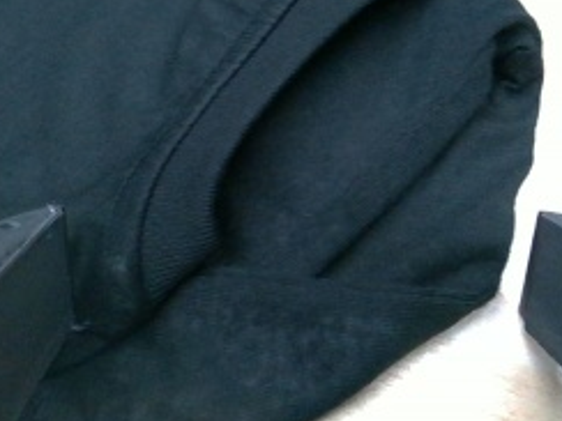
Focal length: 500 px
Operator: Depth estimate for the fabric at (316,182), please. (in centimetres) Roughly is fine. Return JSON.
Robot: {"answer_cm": 10}
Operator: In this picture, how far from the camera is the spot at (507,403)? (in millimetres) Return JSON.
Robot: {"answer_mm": 106}
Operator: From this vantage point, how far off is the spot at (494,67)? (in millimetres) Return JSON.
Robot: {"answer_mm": 112}
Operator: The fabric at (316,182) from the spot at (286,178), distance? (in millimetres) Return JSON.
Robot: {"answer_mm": 6}
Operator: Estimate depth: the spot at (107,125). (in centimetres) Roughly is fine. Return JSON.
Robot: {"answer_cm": 11}
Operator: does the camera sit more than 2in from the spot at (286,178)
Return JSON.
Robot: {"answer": true}
